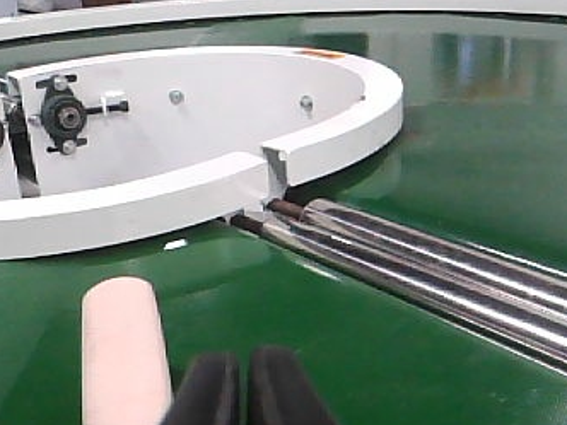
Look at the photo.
Query: Please report the distance between the lens and point <356, 34>. Measure in centimetres.
Result: 140.1
Query: I need the actual distance from point <55, 166> to point <190, 176>, not the on-screen one. Measure in centimetres.
Result: 53.1
Query: Is point <118, 193> out past 120 cm from the camera?
Result: No.
Query: Which is closer: point <31, 279>, point <38, 96>?
Result: point <31, 279>
Query: Tell me the distance between point <31, 279> and point <118, 193>. Measure in centimetres.
Result: 9.1
